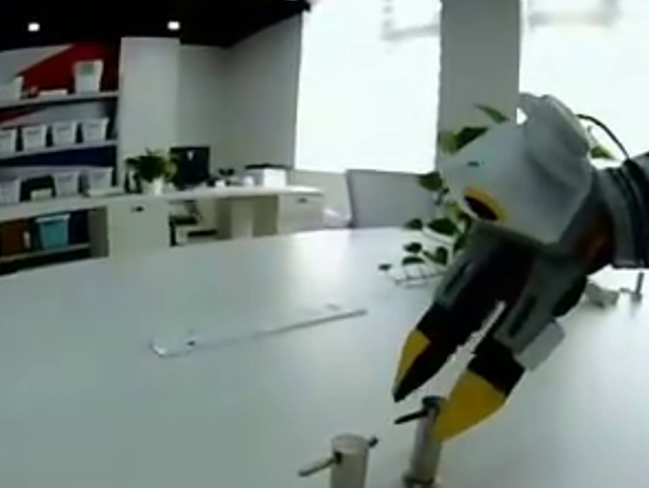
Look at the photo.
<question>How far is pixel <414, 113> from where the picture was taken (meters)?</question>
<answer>I'd estimate 3.537 m.</answer>
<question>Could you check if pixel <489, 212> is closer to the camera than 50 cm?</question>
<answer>yep</answer>
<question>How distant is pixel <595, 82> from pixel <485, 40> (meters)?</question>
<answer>Looks like 0.816 m.</answer>
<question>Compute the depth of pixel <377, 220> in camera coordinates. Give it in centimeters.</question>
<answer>Maybe 184.0 cm.</answer>
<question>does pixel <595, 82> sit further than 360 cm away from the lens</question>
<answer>nope</answer>
